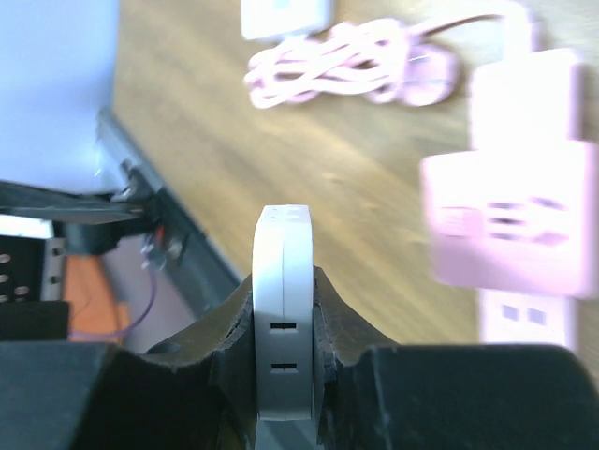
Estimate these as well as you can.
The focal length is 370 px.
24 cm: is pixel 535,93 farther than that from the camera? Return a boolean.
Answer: False
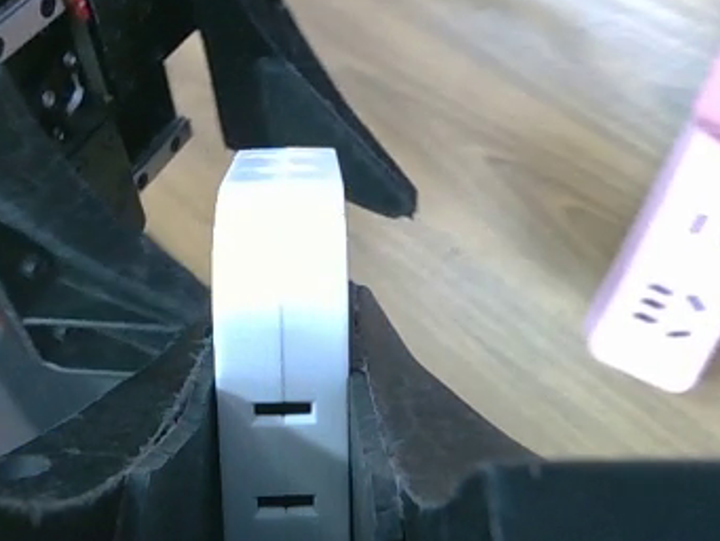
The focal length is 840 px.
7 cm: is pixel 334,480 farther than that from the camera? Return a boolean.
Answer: True
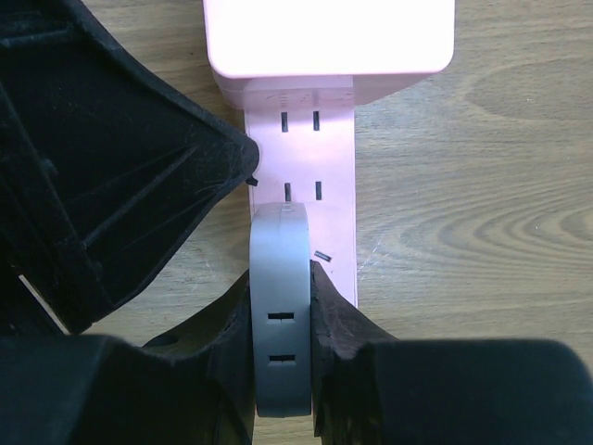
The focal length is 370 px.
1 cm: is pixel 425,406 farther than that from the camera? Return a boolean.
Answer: True
